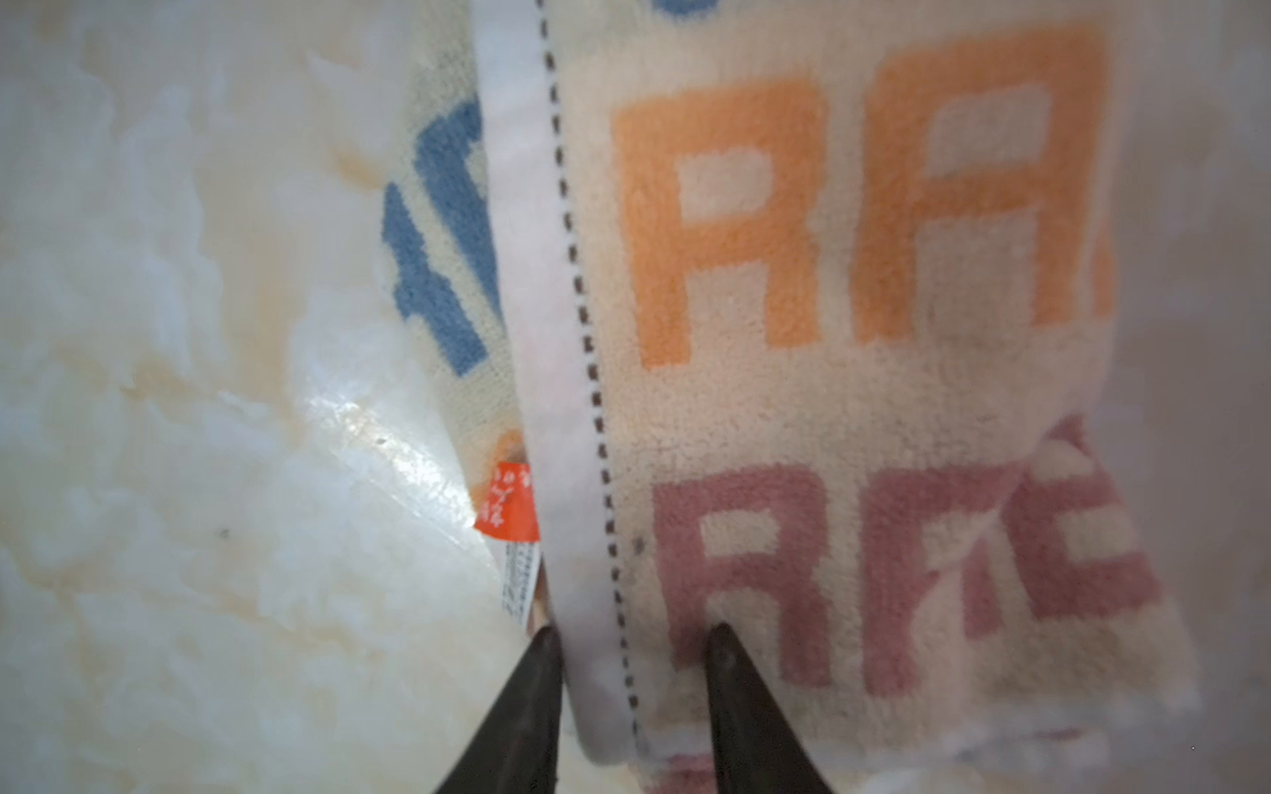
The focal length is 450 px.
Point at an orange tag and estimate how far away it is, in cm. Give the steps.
Location: (505, 517)
Edges: (507, 462), (507, 540)
Size in the image = 540 - 462 = 78 px
True size: about 1.5 cm
Distance = focal length * true size / size in the image = 450 * 1.5 / 78 = 8.7 cm
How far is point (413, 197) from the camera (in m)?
0.09
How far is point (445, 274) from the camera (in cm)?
9.4
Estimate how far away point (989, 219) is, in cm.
7.2
